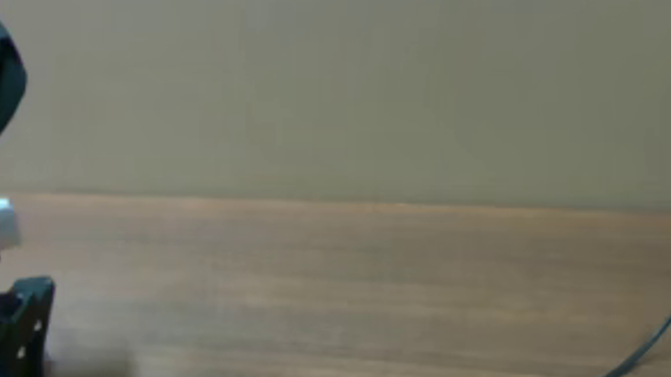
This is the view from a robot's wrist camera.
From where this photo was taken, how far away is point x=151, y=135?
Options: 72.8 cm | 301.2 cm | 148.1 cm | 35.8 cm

72.8 cm

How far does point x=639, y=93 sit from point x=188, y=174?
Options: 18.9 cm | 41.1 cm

41.1 cm

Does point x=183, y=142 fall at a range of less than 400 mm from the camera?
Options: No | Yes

No

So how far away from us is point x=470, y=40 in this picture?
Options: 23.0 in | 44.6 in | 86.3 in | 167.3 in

23.0 in

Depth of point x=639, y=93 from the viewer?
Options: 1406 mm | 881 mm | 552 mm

552 mm

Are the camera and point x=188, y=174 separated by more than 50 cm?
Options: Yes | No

Yes

